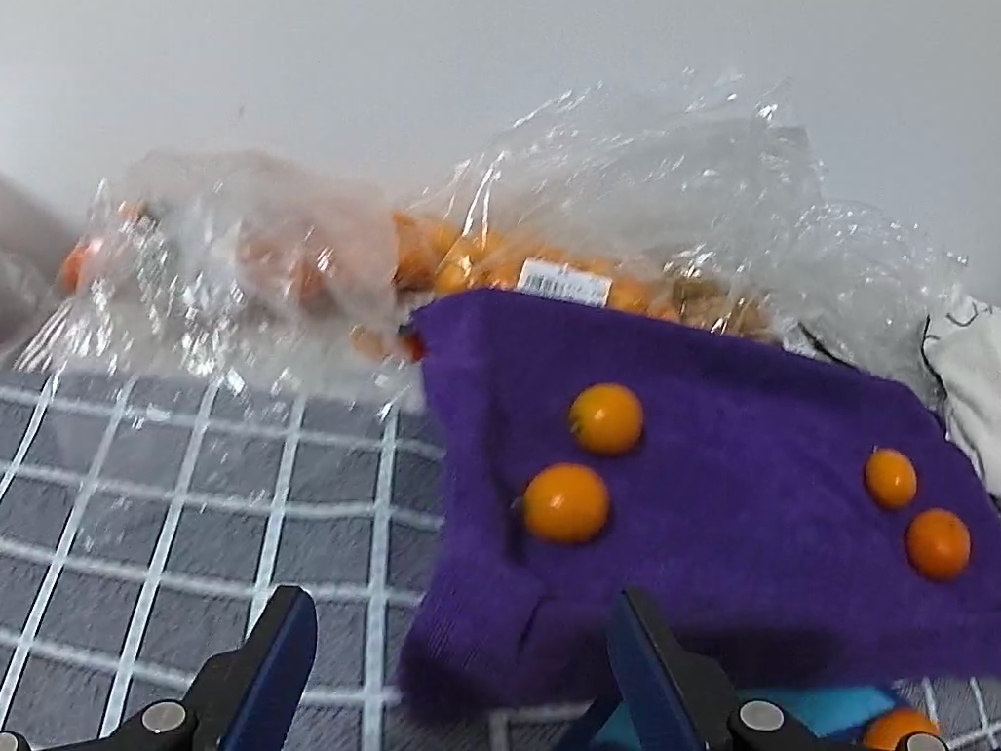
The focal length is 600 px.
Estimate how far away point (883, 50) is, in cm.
33.0
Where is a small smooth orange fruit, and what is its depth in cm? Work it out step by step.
Position in the image: (566, 505)
Edges: (521, 503), (609, 503)
Apparent size = 609 − 521 = 88 px
Actual size ≈ 3.4 cm
Distance = focal length × actual size / apparent size = 600 × 3.4 / 88 = 23.2 cm
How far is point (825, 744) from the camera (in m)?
0.068
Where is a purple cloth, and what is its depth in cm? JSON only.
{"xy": [745, 514], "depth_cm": 26.9}
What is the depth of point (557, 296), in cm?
36.5
